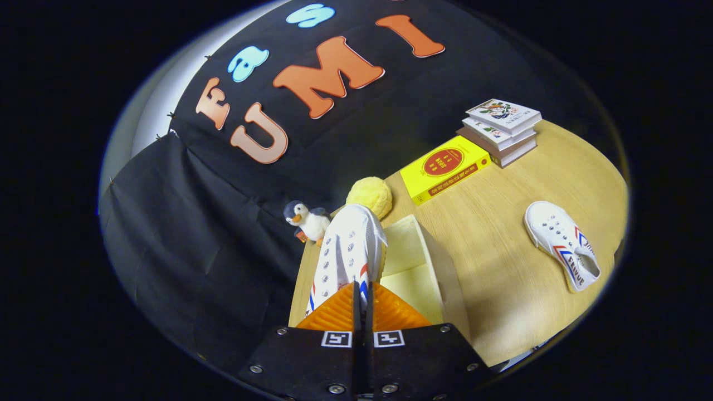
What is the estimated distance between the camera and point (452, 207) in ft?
1.397

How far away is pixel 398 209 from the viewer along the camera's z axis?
57.0 cm

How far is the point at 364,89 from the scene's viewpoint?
1.846ft

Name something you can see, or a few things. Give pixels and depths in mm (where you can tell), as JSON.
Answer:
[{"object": "open storage box", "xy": [440, 267]}, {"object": "white shoe", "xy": [348, 250], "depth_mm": 172}]

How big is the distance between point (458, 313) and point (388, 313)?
0.166 m

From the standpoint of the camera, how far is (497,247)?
0.893ft

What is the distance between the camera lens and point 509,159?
35.1 centimetres

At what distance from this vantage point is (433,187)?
0.477m

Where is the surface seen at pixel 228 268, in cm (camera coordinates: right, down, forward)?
(-72.2, 37.4, 74.0)

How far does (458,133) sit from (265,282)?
4.218 ft

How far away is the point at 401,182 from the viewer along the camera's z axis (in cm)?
66.6

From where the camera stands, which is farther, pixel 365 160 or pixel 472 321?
pixel 365 160

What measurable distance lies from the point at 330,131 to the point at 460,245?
678mm

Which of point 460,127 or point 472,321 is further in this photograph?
point 460,127

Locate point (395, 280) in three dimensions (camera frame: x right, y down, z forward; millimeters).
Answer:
(72, 182, 366)

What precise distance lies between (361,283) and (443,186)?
0.429 metres

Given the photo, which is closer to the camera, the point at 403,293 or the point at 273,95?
the point at 403,293

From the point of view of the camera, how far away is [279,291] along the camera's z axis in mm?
938
